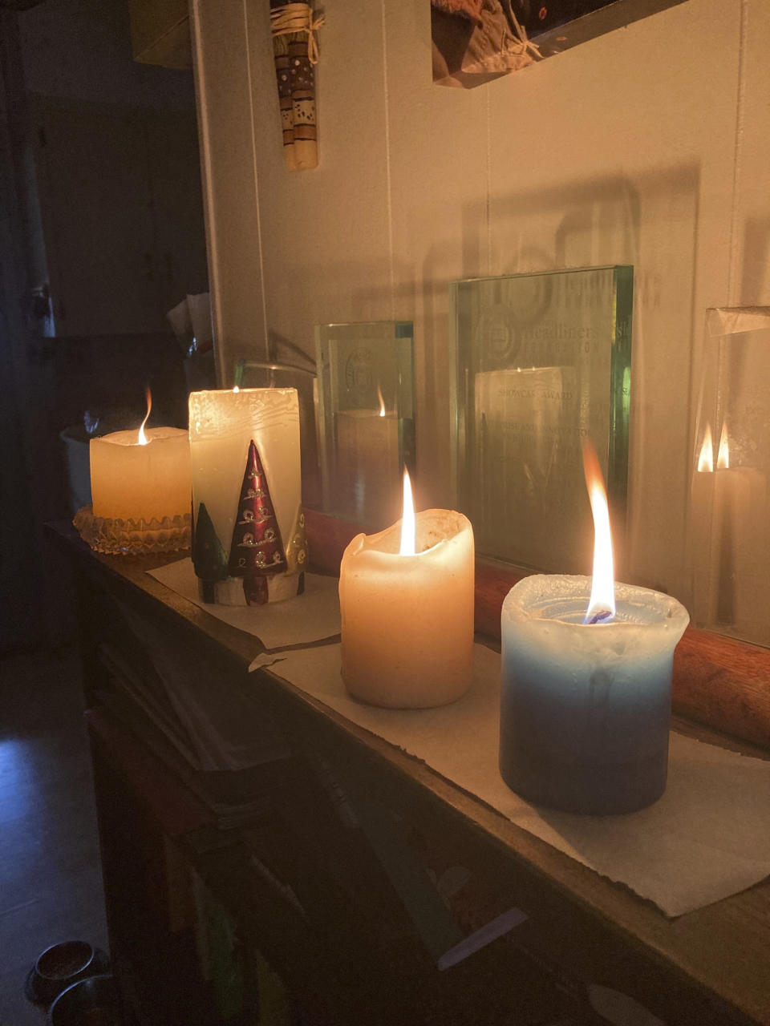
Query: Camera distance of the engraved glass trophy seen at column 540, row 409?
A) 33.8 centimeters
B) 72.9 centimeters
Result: B
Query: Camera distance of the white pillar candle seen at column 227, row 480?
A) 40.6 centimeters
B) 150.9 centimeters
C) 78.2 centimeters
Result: C
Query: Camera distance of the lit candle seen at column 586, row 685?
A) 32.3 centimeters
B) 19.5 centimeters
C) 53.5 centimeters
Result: C
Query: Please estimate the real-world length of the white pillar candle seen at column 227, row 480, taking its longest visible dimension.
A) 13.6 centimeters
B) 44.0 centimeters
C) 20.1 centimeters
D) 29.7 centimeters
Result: A
